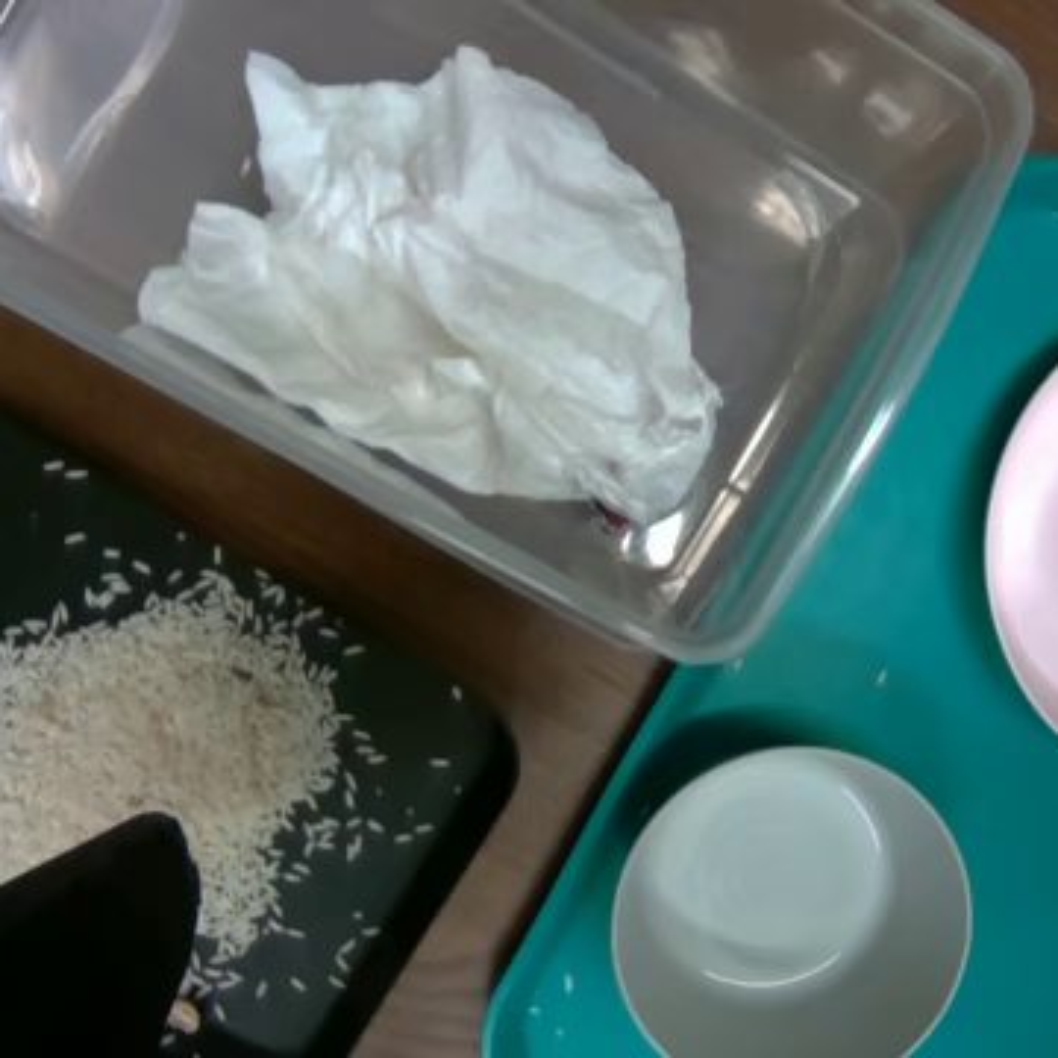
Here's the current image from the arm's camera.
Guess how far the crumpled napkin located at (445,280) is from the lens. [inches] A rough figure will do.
Roughly 11 in from the viewpoint.
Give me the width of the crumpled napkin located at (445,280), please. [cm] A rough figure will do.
It measures about 17 cm.
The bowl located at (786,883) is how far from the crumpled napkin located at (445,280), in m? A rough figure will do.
0.25 m
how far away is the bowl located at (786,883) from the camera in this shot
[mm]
I'd say 356 mm.
